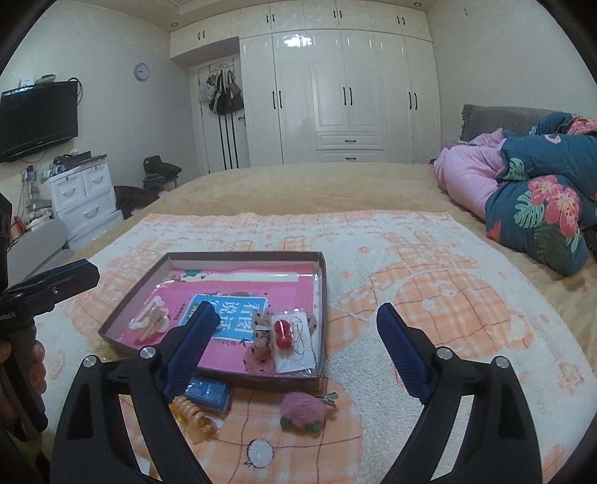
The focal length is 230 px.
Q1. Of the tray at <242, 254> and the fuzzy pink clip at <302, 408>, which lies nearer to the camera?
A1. Weighing the tray at <242, 254> against the fuzzy pink clip at <302, 408> for camera distance, the nearer is the fuzzy pink clip.

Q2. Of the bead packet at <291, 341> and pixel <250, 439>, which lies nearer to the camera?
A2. Weighing the bead packet at <291, 341> against pixel <250, 439> for camera distance, the nearer is pixel <250, 439>.

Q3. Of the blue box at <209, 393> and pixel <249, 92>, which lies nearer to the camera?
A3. Weighing the blue box at <209, 393> against pixel <249, 92> for camera distance, the nearer is the blue box at <209, 393>.

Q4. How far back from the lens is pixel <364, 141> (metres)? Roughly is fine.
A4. Seen from the camera, pixel <364, 141> lies at a depth of 2.39 metres.

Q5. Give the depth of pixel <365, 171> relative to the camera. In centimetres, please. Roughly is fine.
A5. Along the camera's viewing axis, pixel <365, 171> is 127 centimetres out.

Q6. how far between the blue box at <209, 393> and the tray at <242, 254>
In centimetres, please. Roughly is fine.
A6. The estimated distance from the tray at <242, 254> to the blue box at <209, 393> is 25 centimetres.

